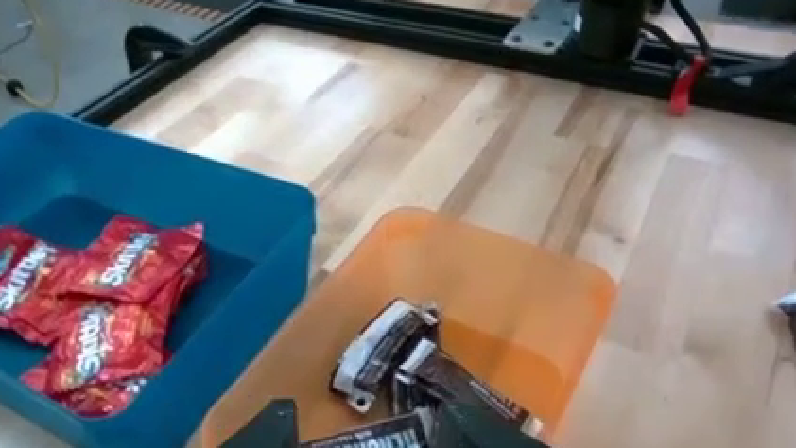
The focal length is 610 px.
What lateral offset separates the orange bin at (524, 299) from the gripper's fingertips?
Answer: With respect to the gripper tips, the lateral displacement of the orange bin at (524, 299) is 0.107 metres to the right.
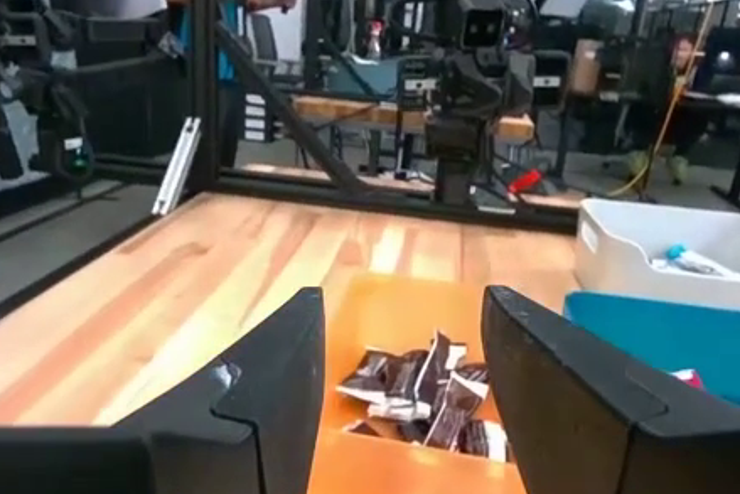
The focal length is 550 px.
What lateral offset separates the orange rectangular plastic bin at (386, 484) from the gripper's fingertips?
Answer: With respect to the gripper tips, the lateral displacement of the orange rectangular plastic bin at (386, 484) is 0.002 metres to the left.
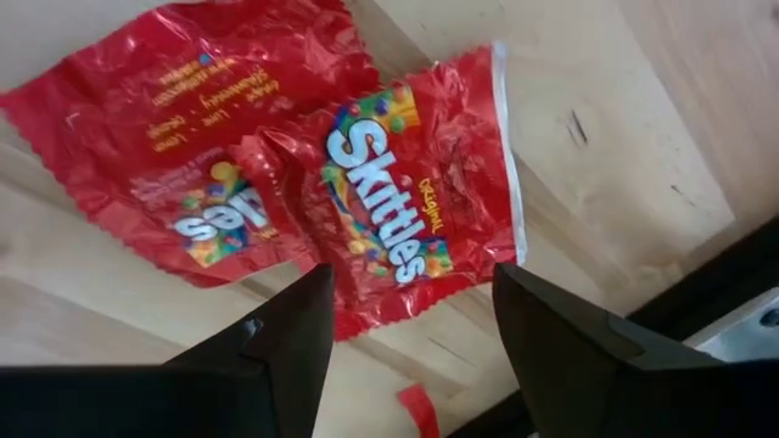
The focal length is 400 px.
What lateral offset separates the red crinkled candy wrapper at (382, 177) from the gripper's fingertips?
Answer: With respect to the gripper tips, the lateral displacement of the red crinkled candy wrapper at (382, 177) is 0.012 metres to the left.
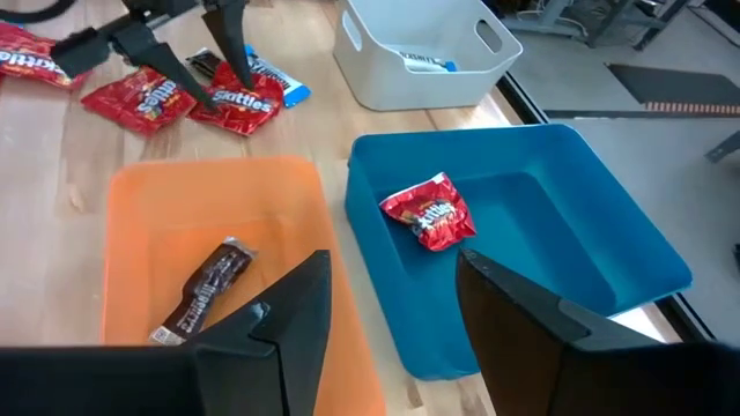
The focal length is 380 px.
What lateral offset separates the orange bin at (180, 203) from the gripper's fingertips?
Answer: With respect to the gripper tips, the lateral displacement of the orange bin at (180, 203) is 0.145 metres to the left.
